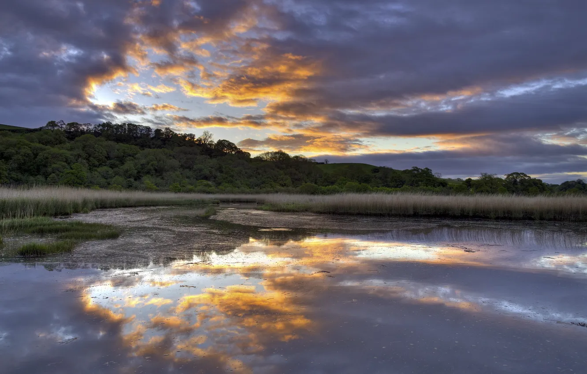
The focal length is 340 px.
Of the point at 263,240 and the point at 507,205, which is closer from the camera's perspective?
the point at 263,240

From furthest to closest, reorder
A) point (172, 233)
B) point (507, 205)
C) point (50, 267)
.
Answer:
point (507, 205) > point (172, 233) > point (50, 267)

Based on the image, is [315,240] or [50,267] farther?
[315,240]

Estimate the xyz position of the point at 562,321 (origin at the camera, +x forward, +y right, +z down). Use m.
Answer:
(4.05, 3.16, 1.58)

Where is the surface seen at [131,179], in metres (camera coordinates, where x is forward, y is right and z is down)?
(52.06, -24.45, -1.10)

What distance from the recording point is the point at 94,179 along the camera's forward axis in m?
46.7

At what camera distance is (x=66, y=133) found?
74.9m

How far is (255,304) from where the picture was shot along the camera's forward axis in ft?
14.6

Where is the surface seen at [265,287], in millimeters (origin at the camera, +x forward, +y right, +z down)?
(5215, -417, 1523)

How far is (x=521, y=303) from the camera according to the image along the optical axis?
4648mm

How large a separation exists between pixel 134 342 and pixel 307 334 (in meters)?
1.71

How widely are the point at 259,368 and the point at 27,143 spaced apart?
5908 centimetres

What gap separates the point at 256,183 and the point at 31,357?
69.3 meters

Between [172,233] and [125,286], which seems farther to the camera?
[172,233]

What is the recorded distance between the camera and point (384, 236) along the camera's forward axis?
36.8 ft

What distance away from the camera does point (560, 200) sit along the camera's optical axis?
17719 mm

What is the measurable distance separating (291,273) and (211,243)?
13.2 feet

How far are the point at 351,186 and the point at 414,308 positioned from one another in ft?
116

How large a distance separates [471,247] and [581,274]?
120 inches

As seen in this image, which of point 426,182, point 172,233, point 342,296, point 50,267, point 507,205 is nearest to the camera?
point 342,296

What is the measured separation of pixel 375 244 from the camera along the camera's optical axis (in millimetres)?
9523

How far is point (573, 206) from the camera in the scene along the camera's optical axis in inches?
674

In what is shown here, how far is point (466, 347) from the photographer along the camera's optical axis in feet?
11.0
